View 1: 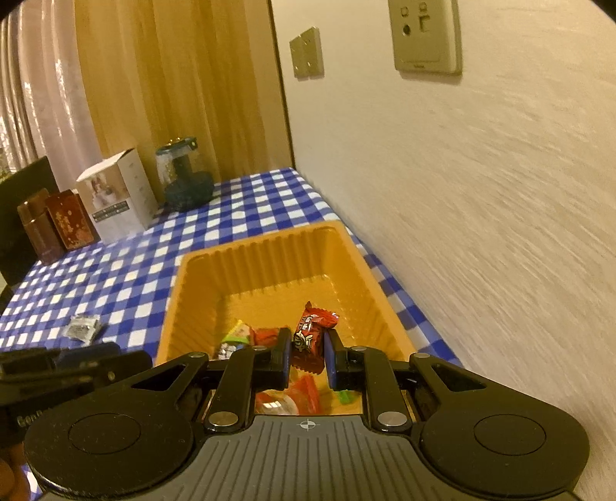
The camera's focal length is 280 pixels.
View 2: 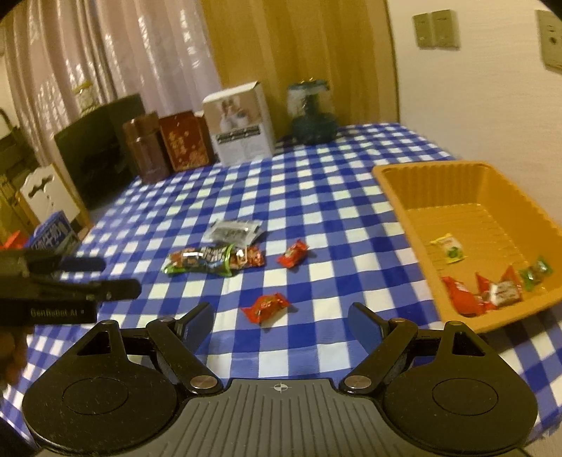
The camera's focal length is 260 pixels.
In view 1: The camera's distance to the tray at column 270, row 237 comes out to fourteen inches.
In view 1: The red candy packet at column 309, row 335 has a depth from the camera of six inches.
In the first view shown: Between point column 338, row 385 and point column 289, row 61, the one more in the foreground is point column 338, row 385.
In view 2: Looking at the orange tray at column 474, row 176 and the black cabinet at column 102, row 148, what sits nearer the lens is the orange tray.
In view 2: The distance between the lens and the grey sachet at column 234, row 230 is fifteen inches.
